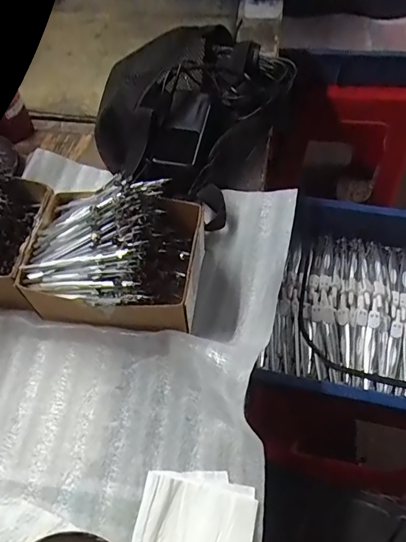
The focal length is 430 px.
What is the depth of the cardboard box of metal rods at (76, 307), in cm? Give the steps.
Opposite edges: (20, 268), (201, 268)
True span ≈ 17.9 cm
Span in pixels = 201 − 20 = 181 px
Distance from the camera = focal length × true span ÷ span in pixels = 430 × 17.9 ÷ 181 = 42.5 cm
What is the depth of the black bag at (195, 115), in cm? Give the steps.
Opposite edges: (223, 25), (147, 180)
True span ≈ 22.0 cm
Span in pixels = √((223 − 147)² + (180 − 25)²) = 173 px
Distance from the camera = focal length × true span ÷ span in pixels = 430 × 22.0 ÷ 173 = 54.7 cm
